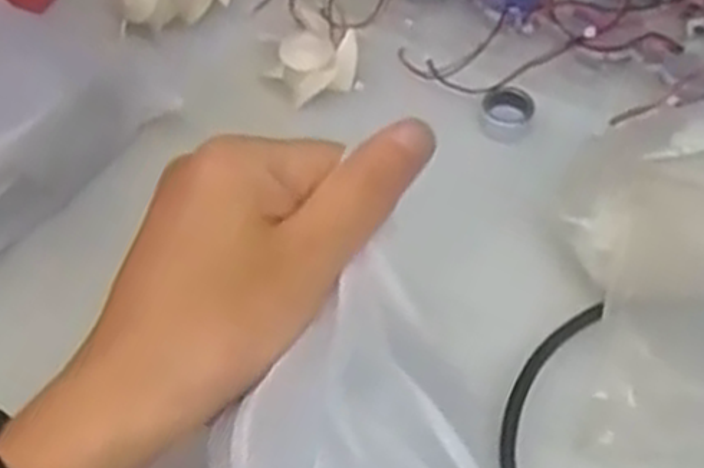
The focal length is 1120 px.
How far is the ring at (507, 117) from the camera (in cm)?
48.8
